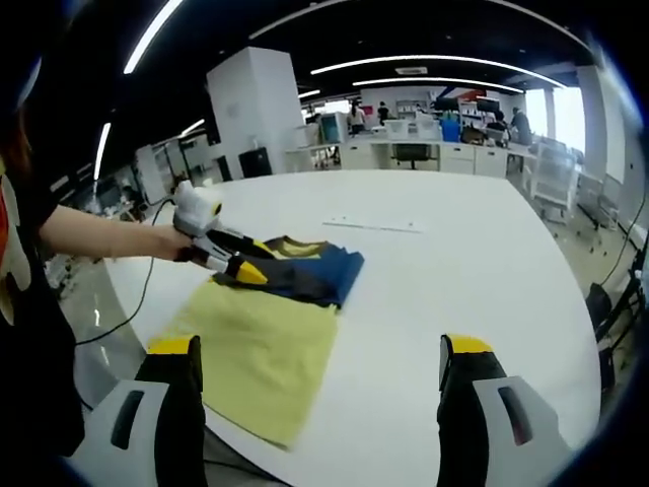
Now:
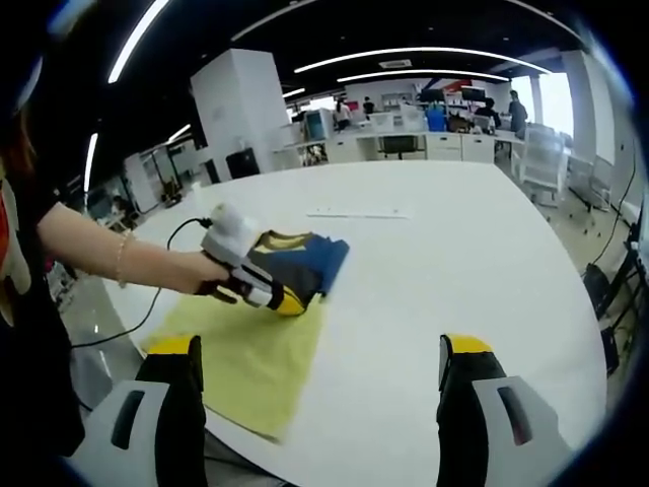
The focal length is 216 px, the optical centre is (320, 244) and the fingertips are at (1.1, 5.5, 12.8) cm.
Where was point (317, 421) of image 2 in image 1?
[327, 430]
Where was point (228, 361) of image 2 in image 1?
[237, 366]
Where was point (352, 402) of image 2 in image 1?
[362, 412]
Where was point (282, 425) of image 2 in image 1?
[291, 432]
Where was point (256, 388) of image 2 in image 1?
[266, 395]
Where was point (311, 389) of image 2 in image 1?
[322, 398]
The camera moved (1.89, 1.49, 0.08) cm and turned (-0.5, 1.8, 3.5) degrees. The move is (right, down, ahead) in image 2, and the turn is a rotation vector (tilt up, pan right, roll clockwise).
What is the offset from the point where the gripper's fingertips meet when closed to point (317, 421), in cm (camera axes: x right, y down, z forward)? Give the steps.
Same point in image 1: (327, 430)
Lens distortion: too large to triangulate
Depth by eye: about 18.6 cm
Right of the camera: about -0.3 cm
Down from the camera: about 20.4 cm
Offset = (right, down, depth) - fingertips = (-0.3, 20.4, 18.6) - (1.1, 5.5, 12.8) = (-1.4, 14.9, 5.8) cm
Between the fingers? no
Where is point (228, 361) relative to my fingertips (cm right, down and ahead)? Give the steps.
Same point in image 1: (237, 366)
Lens distortion: too large to triangulate
Depth by eye: about 27.7 cm
Right of the camera: about -14.3 cm
Down from the camera: about 18.3 cm
Offset = (right, down, depth) - fingertips = (-14.3, 18.3, 27.7) - (1.1, 5.5, 12.8) = (-15.4, 12.8, 14.9) cm
Between the fingers? no
